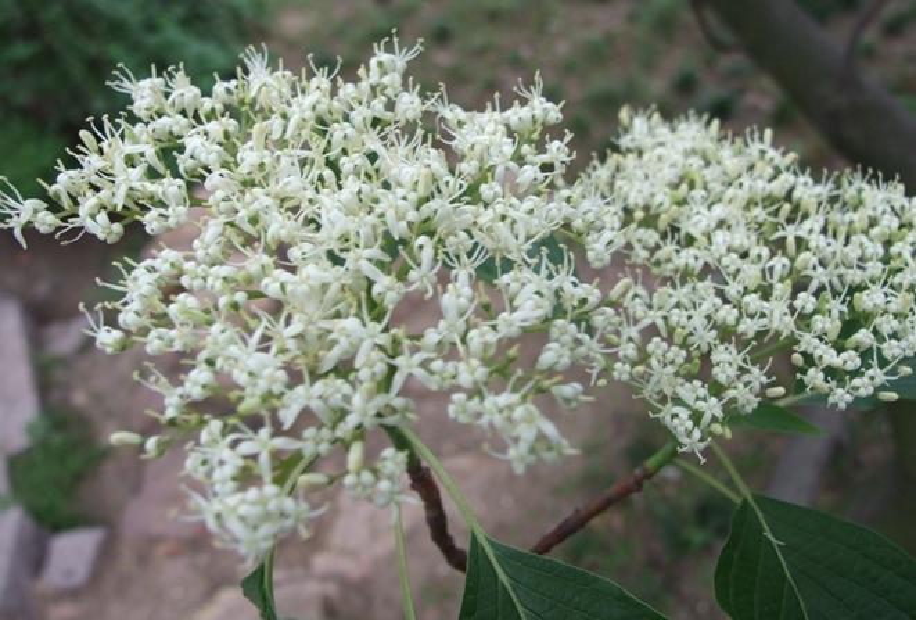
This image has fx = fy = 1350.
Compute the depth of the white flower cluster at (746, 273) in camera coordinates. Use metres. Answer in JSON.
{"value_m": 0.297}

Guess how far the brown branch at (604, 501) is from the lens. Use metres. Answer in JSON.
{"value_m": 0.323}

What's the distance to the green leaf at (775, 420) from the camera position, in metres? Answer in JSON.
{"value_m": 0.305}

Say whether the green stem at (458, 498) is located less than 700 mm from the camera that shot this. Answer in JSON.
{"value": true}

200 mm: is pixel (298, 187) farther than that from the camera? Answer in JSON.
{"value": true}

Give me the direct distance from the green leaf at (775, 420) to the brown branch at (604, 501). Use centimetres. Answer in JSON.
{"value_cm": 4.6}

